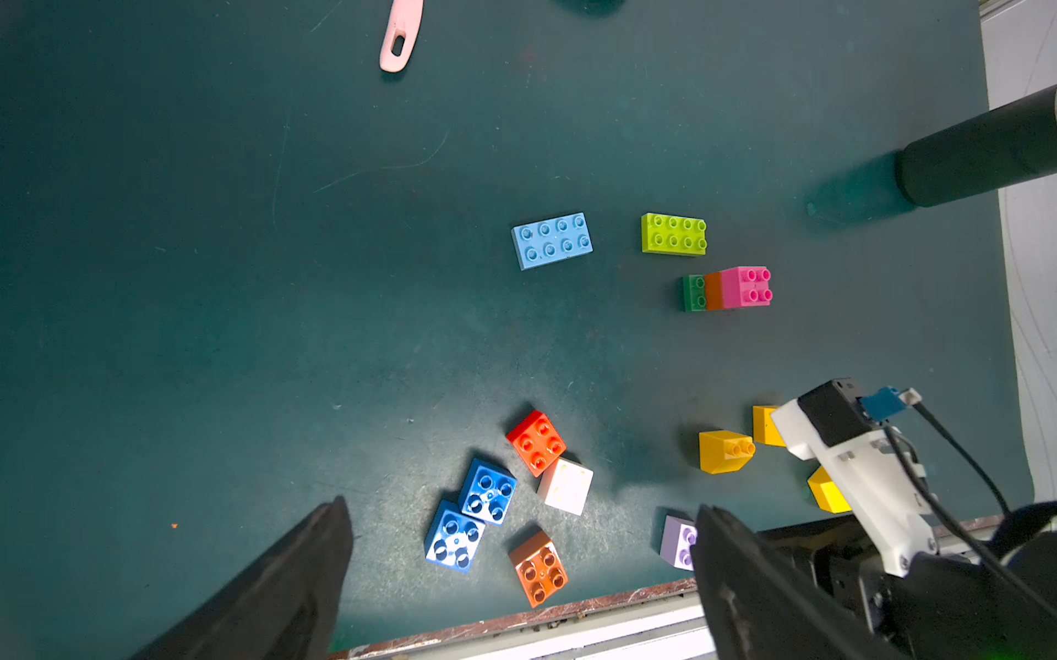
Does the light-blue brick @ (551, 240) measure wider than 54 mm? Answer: No
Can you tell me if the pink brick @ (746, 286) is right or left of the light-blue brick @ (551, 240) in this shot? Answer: Right
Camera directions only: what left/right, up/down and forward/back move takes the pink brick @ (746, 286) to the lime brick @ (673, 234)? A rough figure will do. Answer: Left by 50 mm, up by 46 mm, forward by 25 mm
